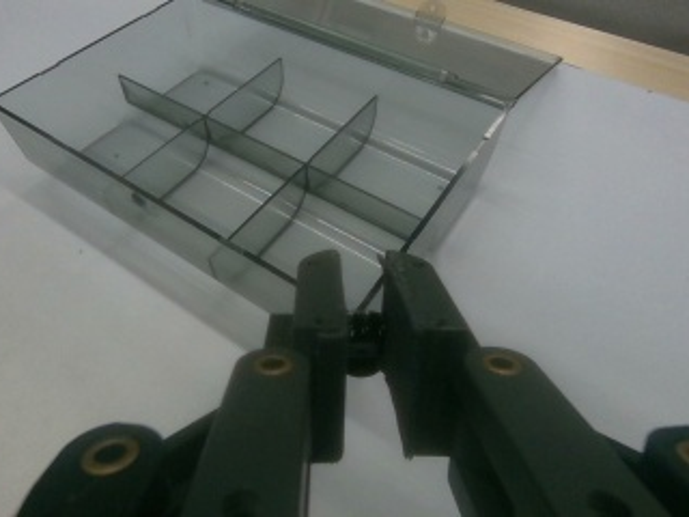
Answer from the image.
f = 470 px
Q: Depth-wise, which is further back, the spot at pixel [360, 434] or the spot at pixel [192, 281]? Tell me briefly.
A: The spot at pixel [192, 281] is the more distant one.
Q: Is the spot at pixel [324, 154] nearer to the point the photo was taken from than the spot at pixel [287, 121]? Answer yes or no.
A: yes
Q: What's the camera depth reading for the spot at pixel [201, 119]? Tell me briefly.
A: Roughly 21.4 cm from the viewpoint.
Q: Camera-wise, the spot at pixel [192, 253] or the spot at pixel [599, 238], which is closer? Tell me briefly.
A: the spot at pixel [192, 253]
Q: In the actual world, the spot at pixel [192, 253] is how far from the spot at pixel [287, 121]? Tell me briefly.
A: Close to 10.9 cm.
